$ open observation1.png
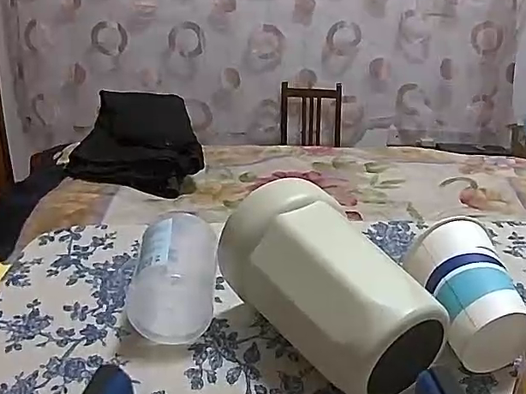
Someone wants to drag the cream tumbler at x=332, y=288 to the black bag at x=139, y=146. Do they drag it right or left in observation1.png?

left

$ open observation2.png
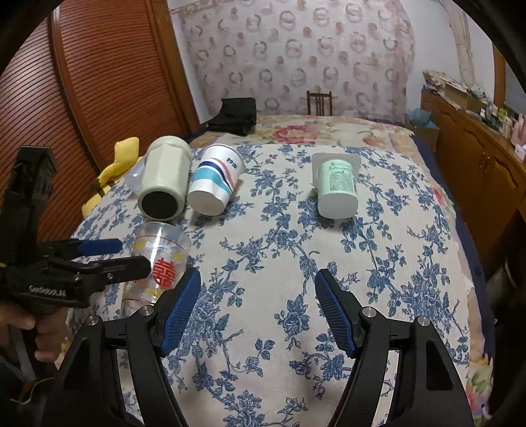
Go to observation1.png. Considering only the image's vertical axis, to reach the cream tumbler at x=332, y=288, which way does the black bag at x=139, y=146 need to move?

down

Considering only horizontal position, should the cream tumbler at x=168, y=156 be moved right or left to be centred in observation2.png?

right

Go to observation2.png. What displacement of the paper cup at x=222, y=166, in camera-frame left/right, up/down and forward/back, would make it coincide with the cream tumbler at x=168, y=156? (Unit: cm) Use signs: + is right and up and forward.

[-9.0, +2.7, +2.3]

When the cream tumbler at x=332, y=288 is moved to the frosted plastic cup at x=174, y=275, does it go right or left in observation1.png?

left

